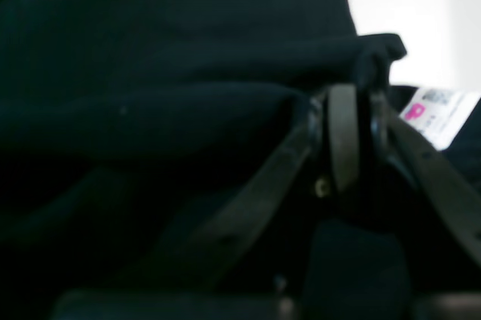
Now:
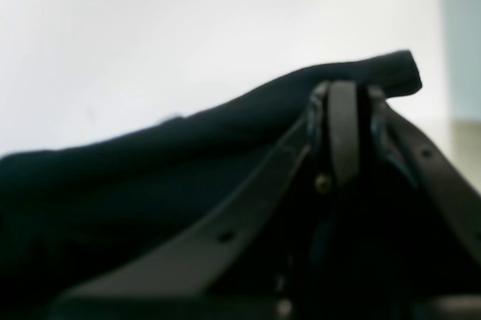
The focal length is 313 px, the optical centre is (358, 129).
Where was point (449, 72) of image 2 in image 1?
out of view
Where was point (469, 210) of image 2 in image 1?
on the gripper
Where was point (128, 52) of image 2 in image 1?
out of view
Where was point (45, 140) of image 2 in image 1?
out of view
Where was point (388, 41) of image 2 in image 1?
out of view
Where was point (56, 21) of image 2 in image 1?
out of view
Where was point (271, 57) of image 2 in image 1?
out of view
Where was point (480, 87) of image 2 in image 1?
out of view
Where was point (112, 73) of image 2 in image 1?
out of view
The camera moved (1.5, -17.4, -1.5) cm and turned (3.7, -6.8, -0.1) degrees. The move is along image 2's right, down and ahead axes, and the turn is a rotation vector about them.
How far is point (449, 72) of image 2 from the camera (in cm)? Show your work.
Match in image 1: out of view, so can't triangulate
Estimated depth ≈ 26.8 cm
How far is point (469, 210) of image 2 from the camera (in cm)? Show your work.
Match in image 1: it moves with the camera, so can't triangulate
Estimated depth ≈ 6.4 cm
